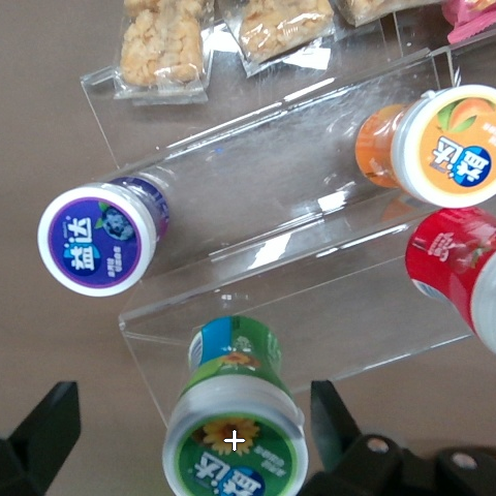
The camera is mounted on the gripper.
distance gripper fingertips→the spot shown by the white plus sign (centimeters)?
About 2.4 centimetres.
